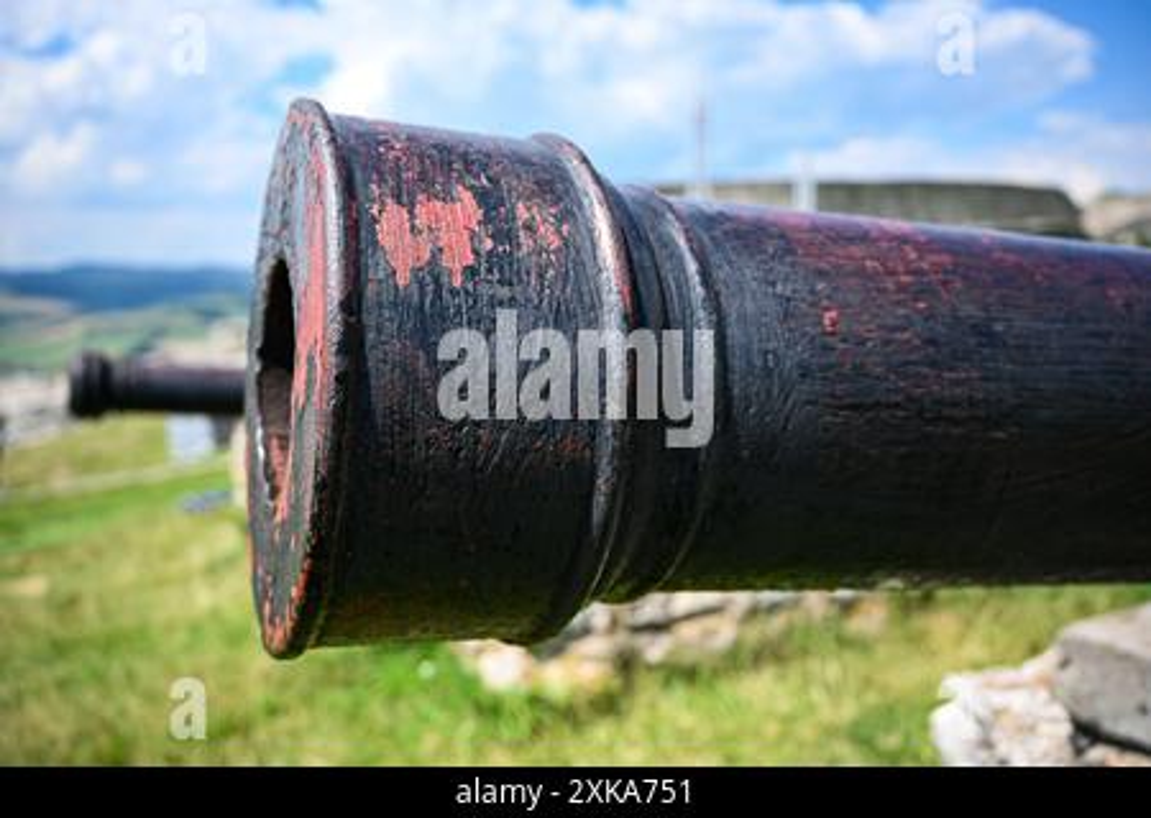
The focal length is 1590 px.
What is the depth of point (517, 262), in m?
0.764
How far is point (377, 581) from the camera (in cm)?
75.5
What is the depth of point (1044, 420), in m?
0.848
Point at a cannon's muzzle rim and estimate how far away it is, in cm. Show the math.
Location: (297, 382)
Endpoints: (287, 653), (308, 100)
Apparent size = √((308 - 287)² + (653 - 100)²) = 553 px
Actual size ≈ 26.9 cm
Depth = focal length · actual size / apparent size = 1590 · 26.9 / 553 = 77.3 cm
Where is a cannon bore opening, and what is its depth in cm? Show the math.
Location: (277, 379)
Endpoints: (274, 502), (280, 262)
Apparent size = √((280 - 274)² + (502 - 262)²) = 240 px
Actual size ≈ 14.5 cm
Depth = focal length · actual size / apparent size = 1590 · 14.5 / 240 = 96.1 cm
